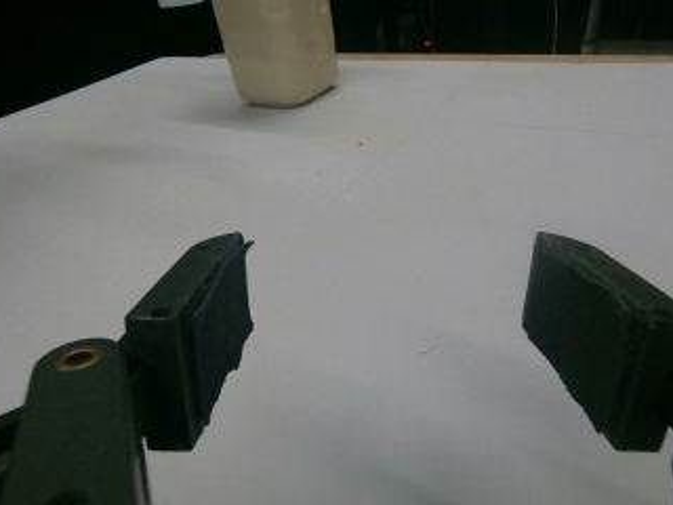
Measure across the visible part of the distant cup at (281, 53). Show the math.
Real size ≈ 9.7 cm
Edge pixels: (226, 53), (335, 53)
Size in the image = 335 - 226 = 109 px
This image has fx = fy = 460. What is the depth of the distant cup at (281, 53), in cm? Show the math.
Distance from the camera = focal length × real size / size in the image = 460 × 9.7 / 109 = 40.9 cm
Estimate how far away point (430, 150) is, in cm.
30.2
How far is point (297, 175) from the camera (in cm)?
29.9
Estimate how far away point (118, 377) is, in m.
0.06
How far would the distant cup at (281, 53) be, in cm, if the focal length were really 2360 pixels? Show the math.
Distance from the camera = focal length × real size / size in the image = 2360 × 9.7 / 109 = 210.0 cm
